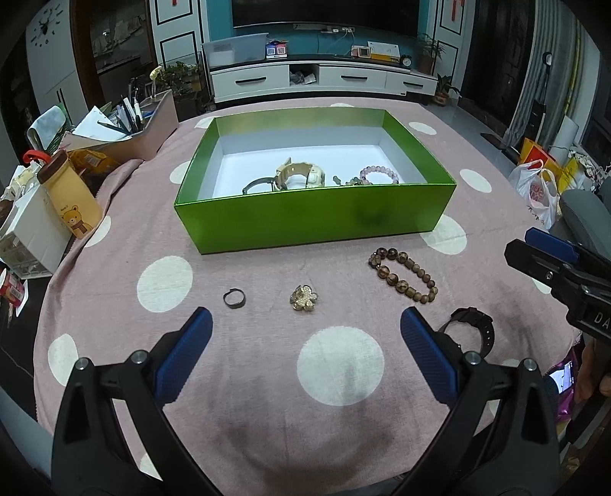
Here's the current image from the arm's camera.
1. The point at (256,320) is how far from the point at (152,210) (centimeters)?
Around 22.7cm.
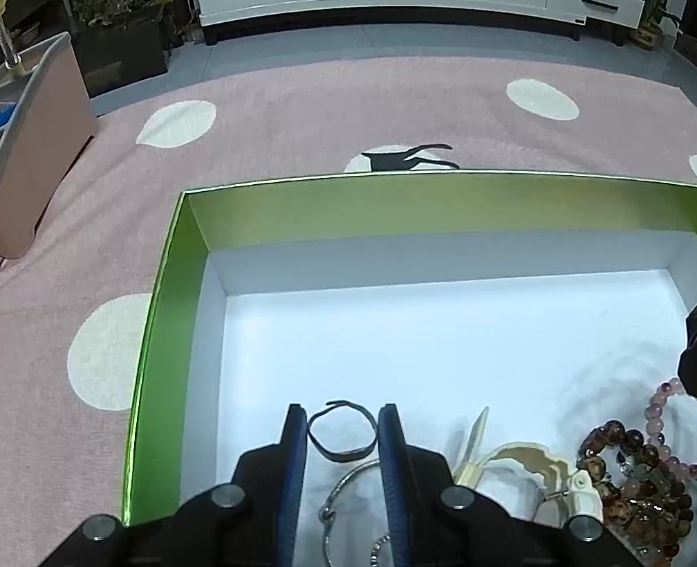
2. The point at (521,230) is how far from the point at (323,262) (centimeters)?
Around 9.3cm.
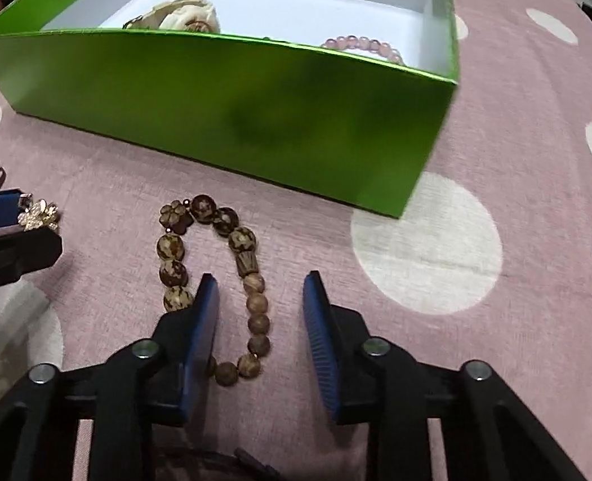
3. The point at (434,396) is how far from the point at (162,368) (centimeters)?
Around 6.5cm.
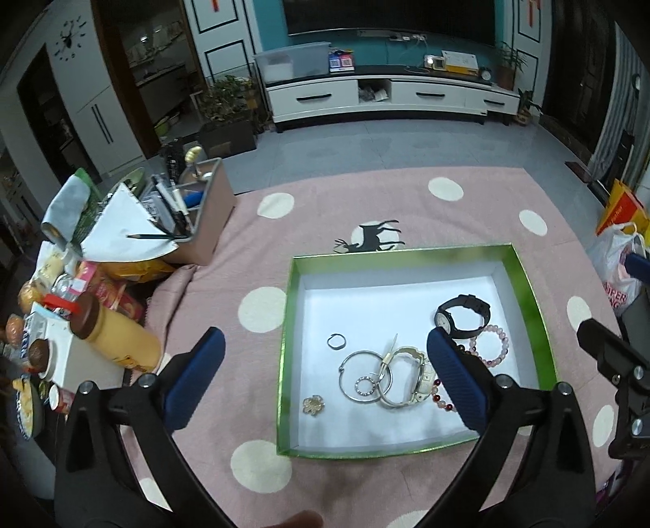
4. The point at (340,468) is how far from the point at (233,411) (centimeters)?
Around 13.8cm.
